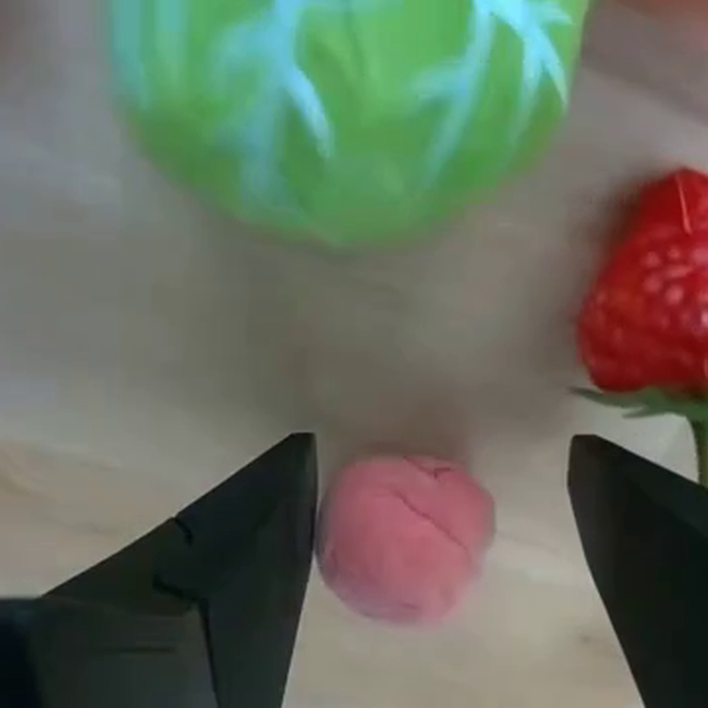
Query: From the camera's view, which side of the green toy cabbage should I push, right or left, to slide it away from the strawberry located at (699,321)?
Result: Right
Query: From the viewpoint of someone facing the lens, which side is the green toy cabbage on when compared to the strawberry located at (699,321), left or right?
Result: Right
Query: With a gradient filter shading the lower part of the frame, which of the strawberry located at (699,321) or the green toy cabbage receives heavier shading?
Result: The strawberry
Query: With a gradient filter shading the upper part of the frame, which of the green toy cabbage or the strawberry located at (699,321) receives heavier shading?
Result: The green toy cabbage
